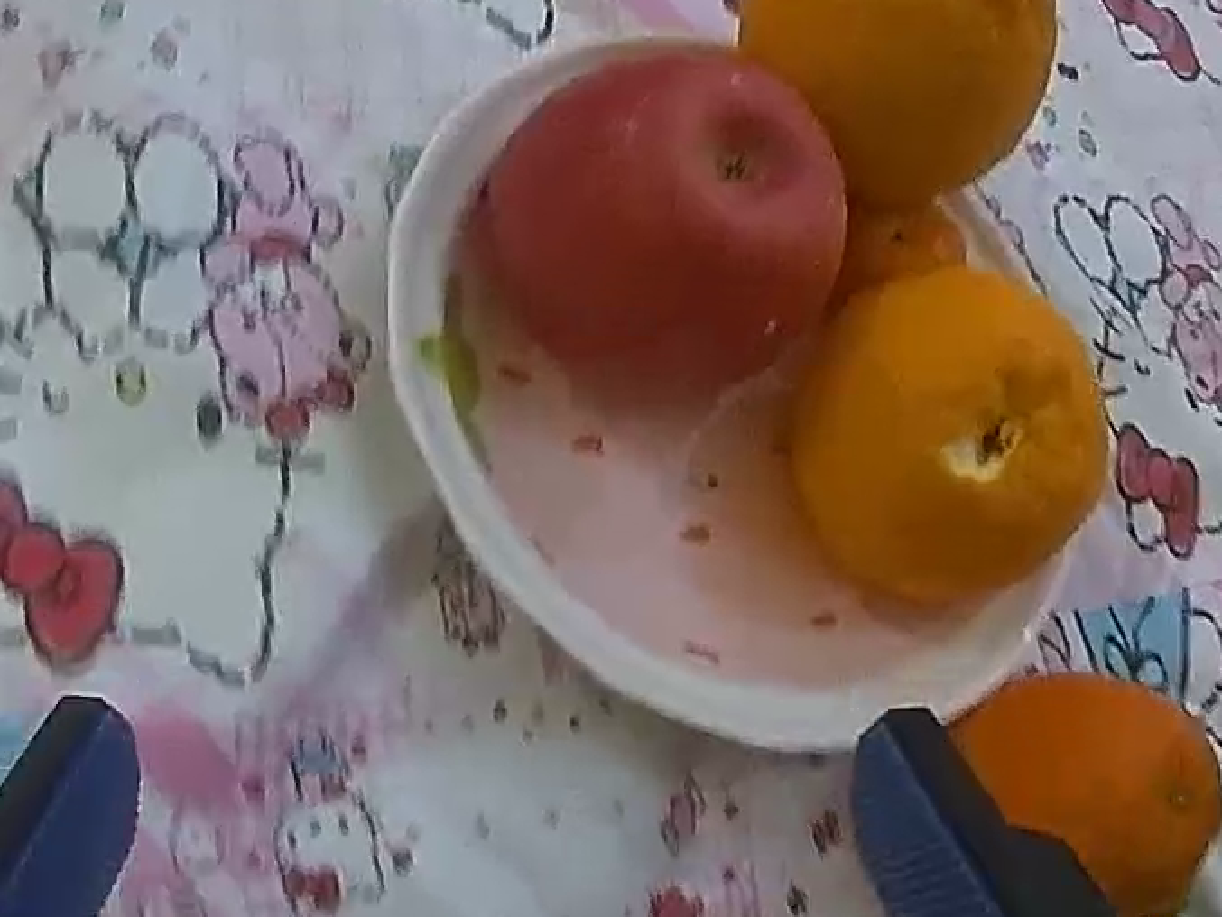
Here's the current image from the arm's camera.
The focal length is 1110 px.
Input: Is the 16 centimeters opening of the gripper wide enough for the red apple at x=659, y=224? Write 1 for yes and 0 for no.
Output: 1
Input: I'm trying to figure out the layout here. Is the orange at x=950, y=412 on the left or the right of the red apple in the photo?
Output: Right.
Input: To get to the orange at x=950, y=412 in this view, which way must the white bowl at x=648, y=542 slide, left or right?
Output: Right.
Input: which way does the red apple move in the image to get to the orange at x=950, y=412, up or down?
Output: Down.
